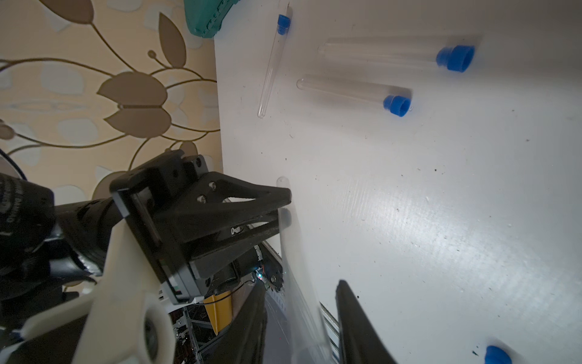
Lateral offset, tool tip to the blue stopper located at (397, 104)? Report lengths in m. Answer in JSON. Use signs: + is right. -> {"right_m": 0.092}
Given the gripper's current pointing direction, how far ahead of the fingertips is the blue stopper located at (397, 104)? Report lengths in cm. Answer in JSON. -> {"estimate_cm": 13.6}
